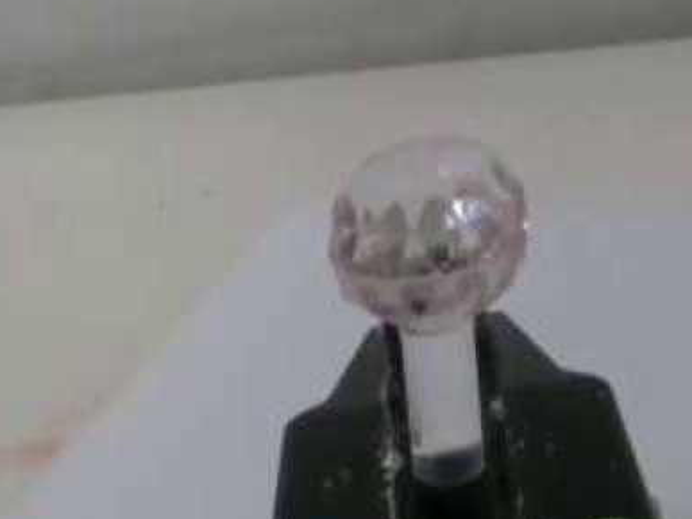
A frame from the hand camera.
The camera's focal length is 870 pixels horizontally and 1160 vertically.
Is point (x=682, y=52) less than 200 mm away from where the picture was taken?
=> no
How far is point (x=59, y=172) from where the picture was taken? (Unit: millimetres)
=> 476 mm
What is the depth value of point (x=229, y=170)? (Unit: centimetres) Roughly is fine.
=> 44 cm
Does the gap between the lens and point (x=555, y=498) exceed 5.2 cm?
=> yes
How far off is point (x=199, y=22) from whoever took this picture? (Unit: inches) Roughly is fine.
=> 24 in
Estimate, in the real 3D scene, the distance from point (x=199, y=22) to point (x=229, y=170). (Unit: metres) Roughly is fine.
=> 0.21 m
